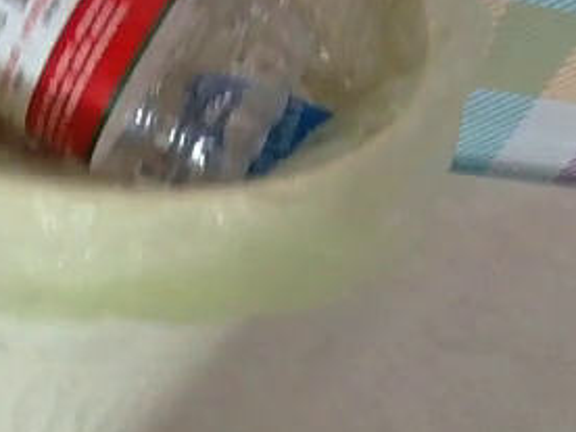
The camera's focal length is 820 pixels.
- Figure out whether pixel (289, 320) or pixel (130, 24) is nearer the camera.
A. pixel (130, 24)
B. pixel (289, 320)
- A
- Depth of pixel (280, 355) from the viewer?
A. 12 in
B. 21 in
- B
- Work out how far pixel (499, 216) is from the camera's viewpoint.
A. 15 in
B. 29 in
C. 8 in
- B
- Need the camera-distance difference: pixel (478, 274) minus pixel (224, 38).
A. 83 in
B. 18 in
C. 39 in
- B
